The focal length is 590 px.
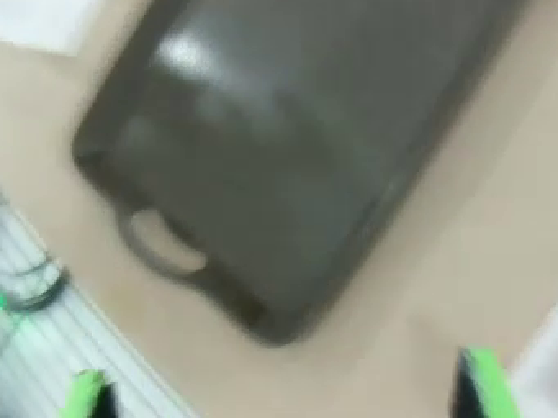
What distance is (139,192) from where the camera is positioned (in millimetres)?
503

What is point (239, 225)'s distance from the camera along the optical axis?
1.490 ft

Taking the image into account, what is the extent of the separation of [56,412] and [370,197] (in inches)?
22.10

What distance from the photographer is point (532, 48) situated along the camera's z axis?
1.213ft

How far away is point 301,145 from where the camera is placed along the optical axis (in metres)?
0.436

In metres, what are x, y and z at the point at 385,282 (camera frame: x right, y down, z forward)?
(0.072, 0.050, 0.396)

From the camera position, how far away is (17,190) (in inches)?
23.19

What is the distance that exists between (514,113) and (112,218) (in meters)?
0.348

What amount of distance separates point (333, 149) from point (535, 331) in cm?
18.9

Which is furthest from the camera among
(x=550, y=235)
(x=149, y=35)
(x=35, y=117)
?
(x=35, y=117)

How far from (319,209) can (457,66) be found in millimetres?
140

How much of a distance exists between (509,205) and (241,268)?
0.667 feet

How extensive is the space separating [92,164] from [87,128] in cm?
3.4

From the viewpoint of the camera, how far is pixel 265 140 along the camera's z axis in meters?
0.452

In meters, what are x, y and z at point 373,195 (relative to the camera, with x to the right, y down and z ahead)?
(0.065, -0.009, 0.405)

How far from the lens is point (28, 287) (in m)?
0.756

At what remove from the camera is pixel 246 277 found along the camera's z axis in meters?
0.447

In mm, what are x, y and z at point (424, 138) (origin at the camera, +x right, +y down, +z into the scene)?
(97, -48, 388)

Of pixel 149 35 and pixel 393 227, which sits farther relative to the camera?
pixel 149 35

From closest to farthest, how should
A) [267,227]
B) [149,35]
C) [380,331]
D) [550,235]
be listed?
1. [550,235]
2. [380,331]
3. [267,227]
4. [149,35]

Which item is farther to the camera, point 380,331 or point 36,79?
point 36,79

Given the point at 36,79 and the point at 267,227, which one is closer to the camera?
the point at 267,227

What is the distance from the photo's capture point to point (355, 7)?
1.405 feet
